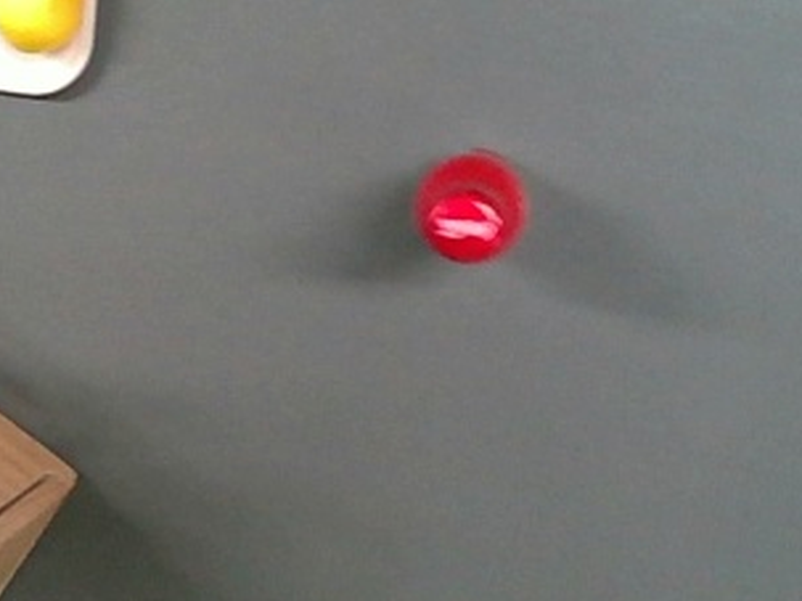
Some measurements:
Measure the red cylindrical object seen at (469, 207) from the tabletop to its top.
around 0.186 meters
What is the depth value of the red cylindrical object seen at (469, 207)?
around 0.419 meters
